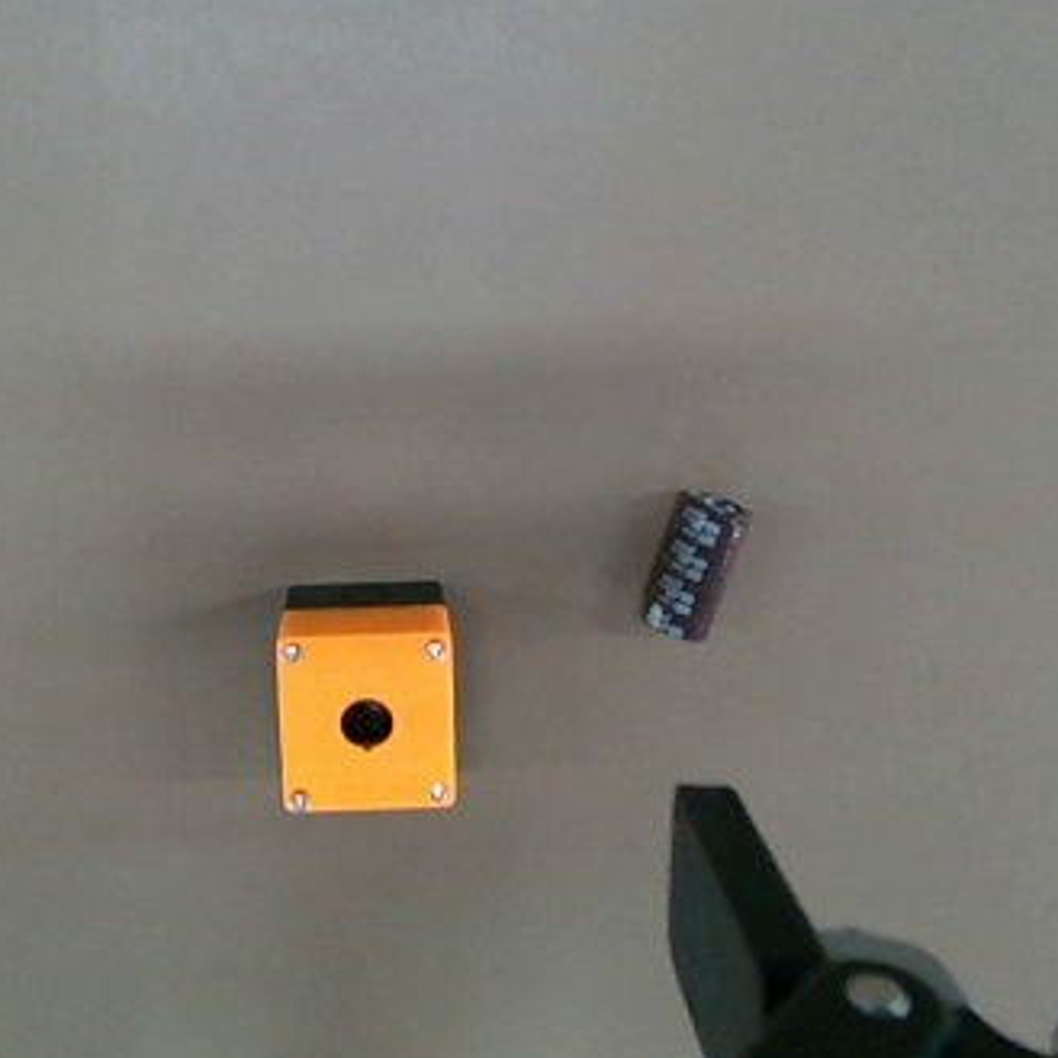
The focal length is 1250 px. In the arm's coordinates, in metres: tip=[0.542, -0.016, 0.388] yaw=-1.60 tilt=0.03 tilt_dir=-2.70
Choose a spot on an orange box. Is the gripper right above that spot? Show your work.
Orange box: pixel (368, 654)
Spot straight below the gripper: (356, 375)
Gap right in the picture ≈ 0.003 m
Gap up in the picture ≈ -0.107 m
Picture right, in the arm's axes = (cos(yaw), sin(yaw)) = (cos(-1.60), sin(-1.60)) = (-0.029, -1.000)
Picture up, in the arm's axes = (-sin(yaw), cos(yaw)) = (1.000, -0.029)
Move = gap right × picture right + gap up × picture up = 0.003 × (-0.029, -1.000) + (-0.107) × (1.000, -0.029) = (-0.107, 0.000) m
Target = tip + move = (0.542, -0.016) + (-0.107, 0.000) = (0.435, -0.016) m
Length of the move = √((-0.107)² + 0.000²) = 0.107 m
Lined up (within 0.02 m)? 0.107 ≥ 0.02, so no
